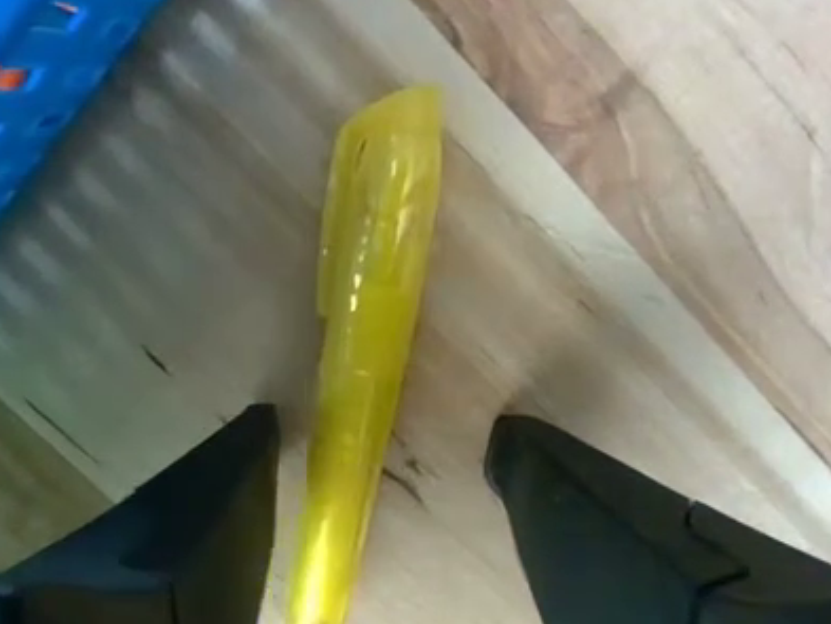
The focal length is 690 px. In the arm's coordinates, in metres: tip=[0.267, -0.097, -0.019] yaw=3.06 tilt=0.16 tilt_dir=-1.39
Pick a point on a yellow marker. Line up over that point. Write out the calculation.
Yellow marker: pixel (362, 362)
Going straight down, the gripper lands at: (408, 440)
Offset right in the image ≈ -0.007 m
Offset up in the image ≈ 0.015 m
Image right, in the arm's axes = (cos(yaw), sin(yaw)) = (cos(3.06), sin(3.06)) = (-0.997, 0.082)
Image up, in the arm's axes = (-sin(yaw), cos(yaw)) = (-0.082, -0.997)
Move = offset right × image right + offset up × image up = -0.007 × (-0.997, 0.082) + 0.015 × (-0.082, -0.997) = (0.006, -0.016) m
New position = tip + move = (0.267, -0.097) + (0.006, -0.016) = (0.273, -0.113) m
Distance to move = √(0.006² + (-0.016)²) = 0.017 m
Lined up before moving (within 0.02 m)? 0.017 < 0.02, so yes
